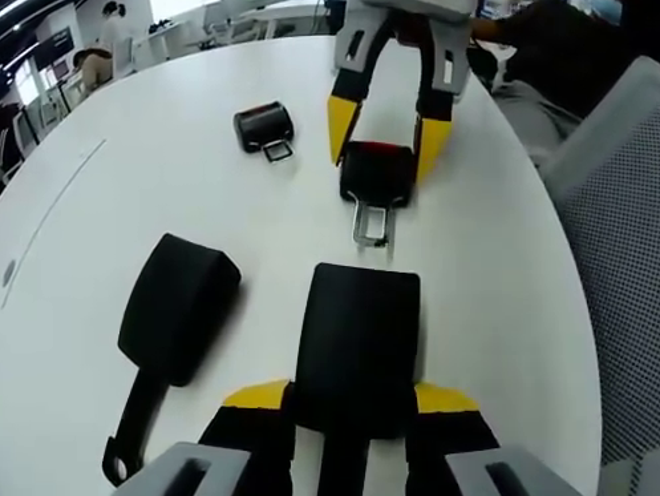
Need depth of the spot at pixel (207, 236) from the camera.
Depth: 183 millimetres.

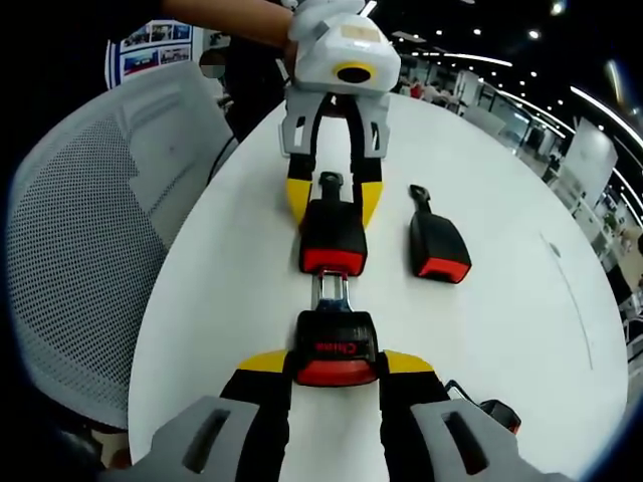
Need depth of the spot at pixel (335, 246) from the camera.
Depth: 156 millimetres.

